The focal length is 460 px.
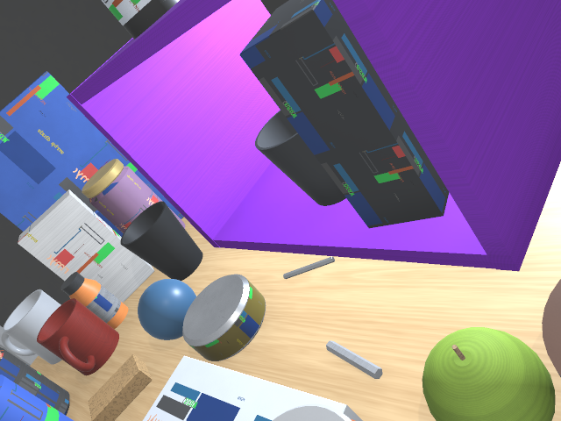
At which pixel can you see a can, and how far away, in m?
(223, 317), 0.430 m

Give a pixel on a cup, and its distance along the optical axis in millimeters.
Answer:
(162,242), 576 millimeters

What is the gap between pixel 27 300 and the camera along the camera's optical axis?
690mm

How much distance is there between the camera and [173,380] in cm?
42.3

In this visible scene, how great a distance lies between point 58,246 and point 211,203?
0.22 m

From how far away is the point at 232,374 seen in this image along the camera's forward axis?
381mm

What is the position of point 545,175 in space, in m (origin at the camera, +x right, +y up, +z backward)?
(0.195, 0.026, -0.355)

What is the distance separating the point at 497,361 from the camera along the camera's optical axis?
0.23 m

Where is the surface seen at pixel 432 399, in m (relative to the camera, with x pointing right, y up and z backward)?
(0.078, -0.097, -0.244)

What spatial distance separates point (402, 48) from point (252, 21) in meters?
0.46

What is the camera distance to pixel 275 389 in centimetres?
34.1

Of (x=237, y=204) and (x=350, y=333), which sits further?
(x=237, y=204)

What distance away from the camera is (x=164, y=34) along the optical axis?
0.33 metres

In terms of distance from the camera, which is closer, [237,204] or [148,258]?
[148,258]

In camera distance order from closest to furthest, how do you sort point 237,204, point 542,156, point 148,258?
point 542,156, point 148,258, point 237,204

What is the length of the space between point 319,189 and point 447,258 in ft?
0.52

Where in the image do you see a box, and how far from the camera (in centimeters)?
(84, 247), 63.7 centimeters

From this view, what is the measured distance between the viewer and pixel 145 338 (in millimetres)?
562

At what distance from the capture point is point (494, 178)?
12.07 inches

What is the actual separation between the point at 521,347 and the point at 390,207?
0.18 m
